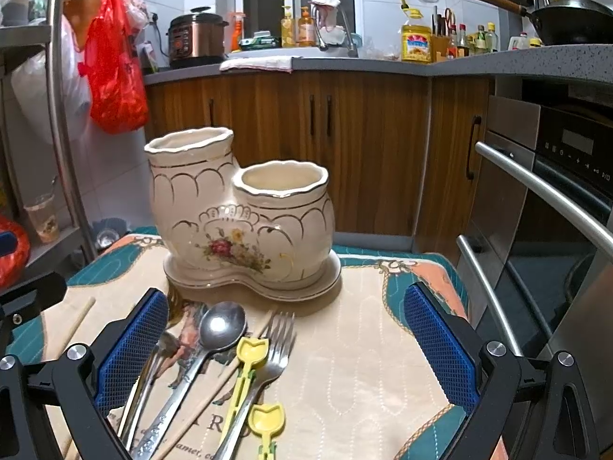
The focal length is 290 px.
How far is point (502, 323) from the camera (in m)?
0.328
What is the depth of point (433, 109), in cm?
88.8
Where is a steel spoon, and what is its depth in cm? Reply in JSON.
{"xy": [220, 325], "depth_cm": 22.7}
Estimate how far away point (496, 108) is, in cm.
44.3
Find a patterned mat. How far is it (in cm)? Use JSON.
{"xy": [371, 349], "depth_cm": 21.0}
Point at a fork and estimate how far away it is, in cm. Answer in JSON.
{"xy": [276, 349], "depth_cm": 21.7}
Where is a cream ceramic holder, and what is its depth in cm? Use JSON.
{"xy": [238, 216], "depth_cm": 23.6}
